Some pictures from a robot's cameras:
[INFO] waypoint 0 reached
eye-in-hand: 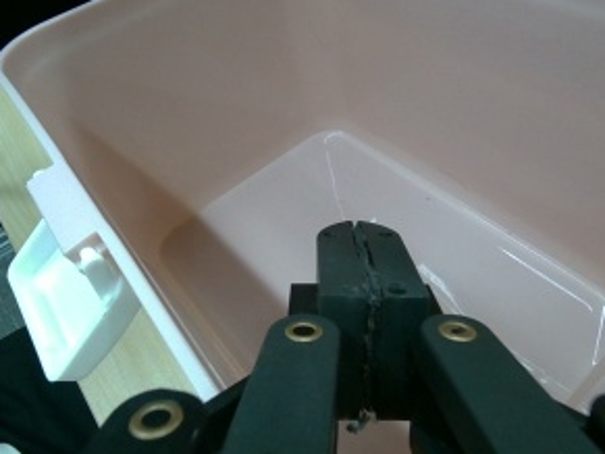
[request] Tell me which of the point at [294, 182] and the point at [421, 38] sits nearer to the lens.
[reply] The point at [421, 38].
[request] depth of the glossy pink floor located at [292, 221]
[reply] Around 25.9 cm.
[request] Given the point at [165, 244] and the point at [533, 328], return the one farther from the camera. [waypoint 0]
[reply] The point at [165, 244].
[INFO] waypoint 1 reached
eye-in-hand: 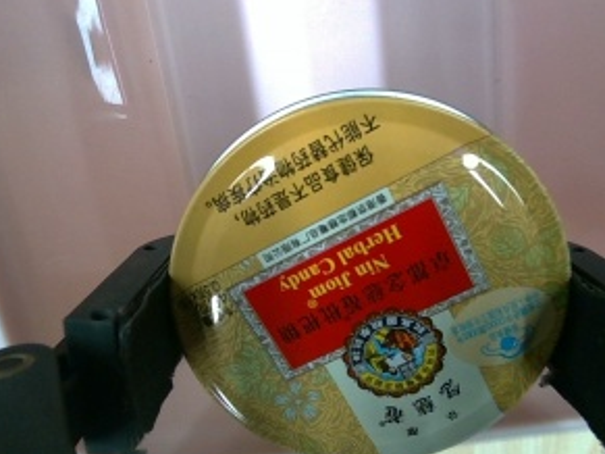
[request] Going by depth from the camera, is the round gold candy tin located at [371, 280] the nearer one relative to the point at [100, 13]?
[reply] Yep.
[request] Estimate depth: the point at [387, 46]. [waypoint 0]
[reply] Around 22.0 cm.
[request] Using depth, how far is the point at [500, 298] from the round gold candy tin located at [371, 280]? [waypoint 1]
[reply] Around 2.0 cm.
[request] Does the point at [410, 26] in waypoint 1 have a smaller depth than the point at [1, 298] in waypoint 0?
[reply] Yep.
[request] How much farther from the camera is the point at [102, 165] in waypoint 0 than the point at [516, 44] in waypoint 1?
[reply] 2.9 cm.
